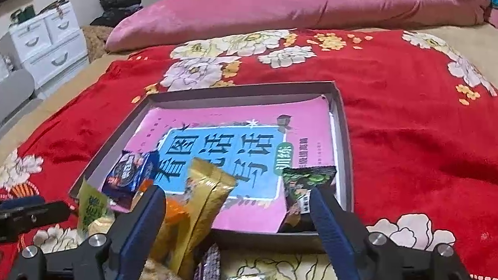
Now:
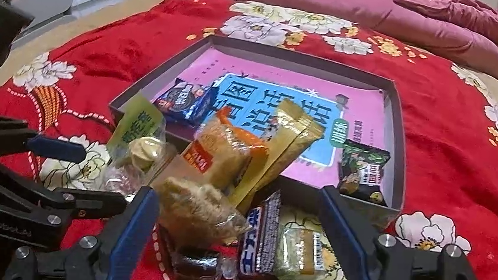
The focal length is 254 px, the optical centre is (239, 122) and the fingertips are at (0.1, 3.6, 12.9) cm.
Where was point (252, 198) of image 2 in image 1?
[192, 257]
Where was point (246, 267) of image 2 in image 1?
out of view
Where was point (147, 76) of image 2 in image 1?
[95, 158]
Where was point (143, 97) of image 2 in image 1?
[88, 184]
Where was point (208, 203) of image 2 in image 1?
[144, 274]
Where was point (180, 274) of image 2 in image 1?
out of view
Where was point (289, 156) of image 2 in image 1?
[208, 214]
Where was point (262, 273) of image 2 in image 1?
out of view
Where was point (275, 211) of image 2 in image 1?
[215, 264]
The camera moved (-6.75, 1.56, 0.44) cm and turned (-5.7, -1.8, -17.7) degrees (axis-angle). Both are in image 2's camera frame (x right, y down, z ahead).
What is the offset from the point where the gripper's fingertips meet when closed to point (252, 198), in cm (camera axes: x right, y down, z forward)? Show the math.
Match in image 1: (192, 257)
Lens distortion: too large to triangulate
Depth by eye ≈ 17.7 cm
Right of the camera ≈ 0.9 cm
Down from the camera ≈ 5.5 cm
From the fingertips = (right, down, depth) - fingertips = (0.9, 5.5, 17.7) - (0.1, 3.6, 12.9) = (0.8, 1.9, 4.8) cm
If I closed now, would that point be between the fingertips? no
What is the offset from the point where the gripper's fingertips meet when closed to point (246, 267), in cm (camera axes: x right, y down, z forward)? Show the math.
Match in image 1: out of view, so can't triangulate
Depth by eye ≈ 14.1 cm
Right of the camera ≈ 0.5 cm
Down from the camera ≈ 9.2 cm
From the fingertips = (right, down, depth) - fingertips = (0.5, 9.2, 14.1) - (0.1, 3.6, 12.9) = (0.4, 5.6, 1.2) cm
If I closed now, would that point be between the fingertips? no
